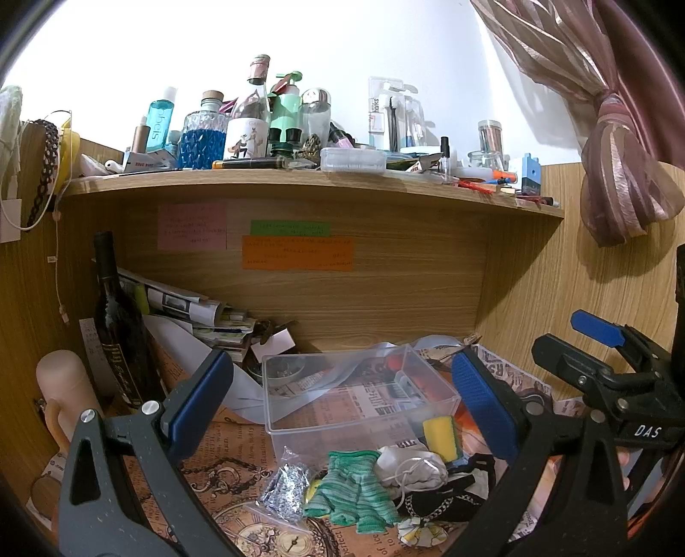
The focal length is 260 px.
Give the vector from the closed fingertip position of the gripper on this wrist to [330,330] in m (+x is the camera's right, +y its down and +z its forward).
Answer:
(-0.024, 0.071, 0.389)

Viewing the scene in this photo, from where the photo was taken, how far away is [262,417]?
335 millimetres

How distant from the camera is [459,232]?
20.66 inches

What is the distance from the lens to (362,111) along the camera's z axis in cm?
45.0

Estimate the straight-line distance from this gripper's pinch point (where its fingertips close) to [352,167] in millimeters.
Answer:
178

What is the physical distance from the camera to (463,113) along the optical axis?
48.4 centimetres

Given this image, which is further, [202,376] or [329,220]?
[329,220]

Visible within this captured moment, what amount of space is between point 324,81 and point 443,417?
24.18 inches

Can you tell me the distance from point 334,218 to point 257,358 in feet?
0.935

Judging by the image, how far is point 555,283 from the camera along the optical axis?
34.9cm

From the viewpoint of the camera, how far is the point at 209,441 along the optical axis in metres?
0.274

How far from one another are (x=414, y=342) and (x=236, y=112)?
0.545 meters

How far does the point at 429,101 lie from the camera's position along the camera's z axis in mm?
466

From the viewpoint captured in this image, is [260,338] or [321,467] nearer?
[321,467]

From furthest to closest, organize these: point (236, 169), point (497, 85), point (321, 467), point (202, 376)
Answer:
point (497, 85), point (321, 467), point (236, 169), point (202, 376)

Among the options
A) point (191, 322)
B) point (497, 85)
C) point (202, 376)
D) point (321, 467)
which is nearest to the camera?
point (202, 376)

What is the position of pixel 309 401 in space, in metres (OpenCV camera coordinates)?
(-0.054, 0.203, 0.395)

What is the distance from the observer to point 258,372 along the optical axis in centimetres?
40.8

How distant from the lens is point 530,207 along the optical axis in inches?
11.88

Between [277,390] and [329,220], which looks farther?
[329,220]

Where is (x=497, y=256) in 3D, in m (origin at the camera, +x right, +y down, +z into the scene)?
(0.342, -0.045, 0.507)

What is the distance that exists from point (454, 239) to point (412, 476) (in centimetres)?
46.3

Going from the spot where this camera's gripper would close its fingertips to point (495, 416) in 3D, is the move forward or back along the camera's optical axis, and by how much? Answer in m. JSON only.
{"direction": "back", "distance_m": 0.064}

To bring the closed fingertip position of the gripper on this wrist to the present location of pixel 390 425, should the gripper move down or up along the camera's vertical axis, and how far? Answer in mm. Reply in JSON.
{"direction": "down", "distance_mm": 152}

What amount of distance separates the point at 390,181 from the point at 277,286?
0.997ft

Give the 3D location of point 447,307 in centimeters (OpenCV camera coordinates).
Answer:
(23.8, 6.8, 56.2)

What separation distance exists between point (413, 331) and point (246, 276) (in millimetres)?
368
